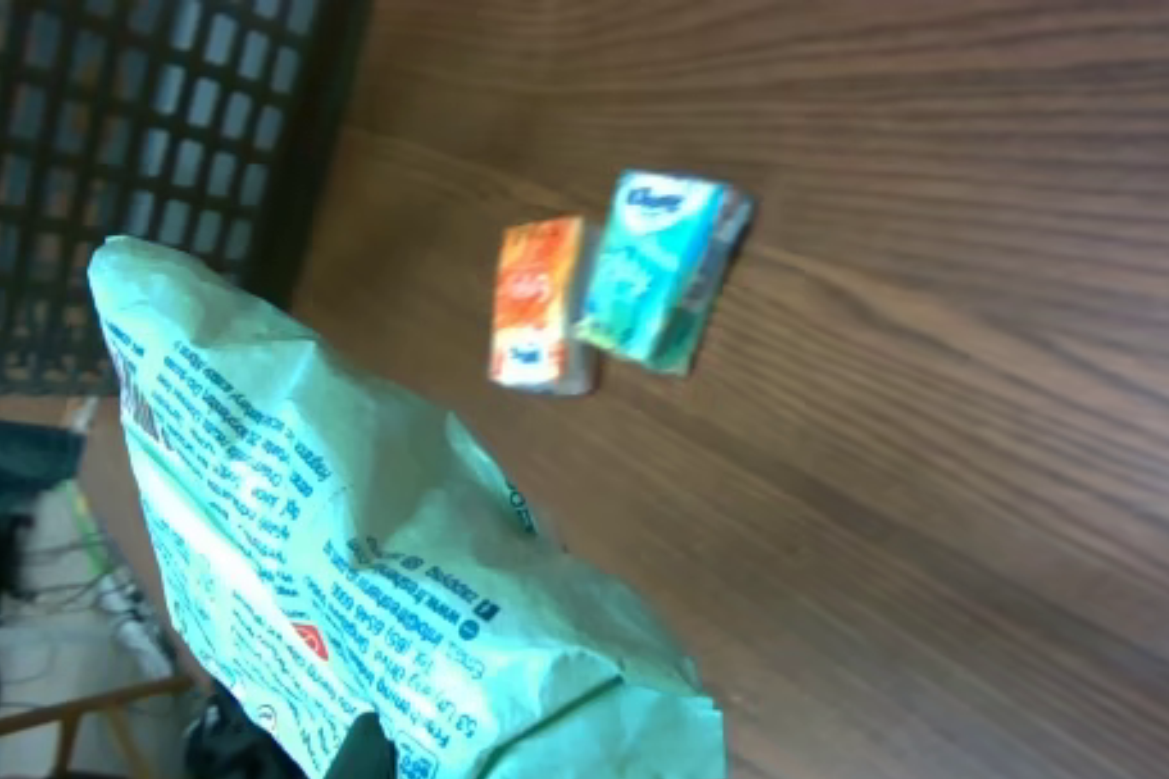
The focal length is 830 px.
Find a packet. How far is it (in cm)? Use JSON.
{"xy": [678, 216], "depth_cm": 32.0}
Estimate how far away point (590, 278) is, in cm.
36.2
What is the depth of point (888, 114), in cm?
29.4
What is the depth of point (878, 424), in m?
0.288
